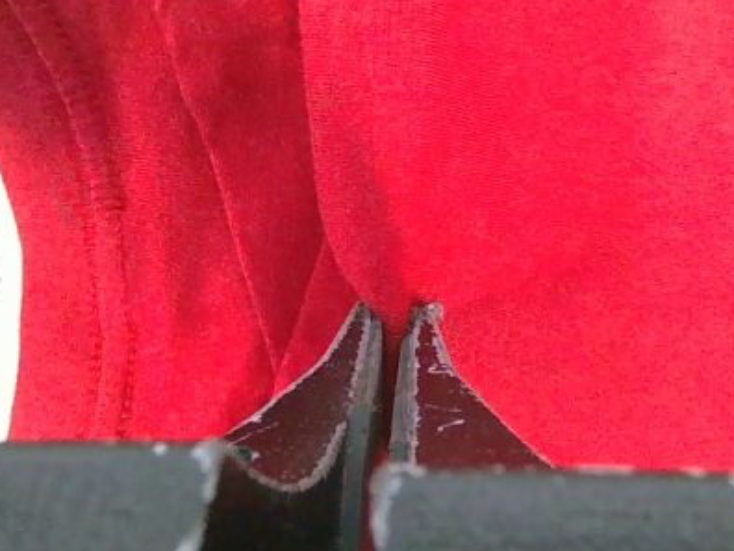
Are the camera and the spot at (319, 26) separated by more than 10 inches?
nope
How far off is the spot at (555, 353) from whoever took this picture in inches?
6.1 inches
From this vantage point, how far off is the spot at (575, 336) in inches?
6.1 inches
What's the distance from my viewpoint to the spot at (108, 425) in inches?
6.6 inches
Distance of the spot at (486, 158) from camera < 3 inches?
nope
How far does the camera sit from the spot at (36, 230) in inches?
6.5 inches
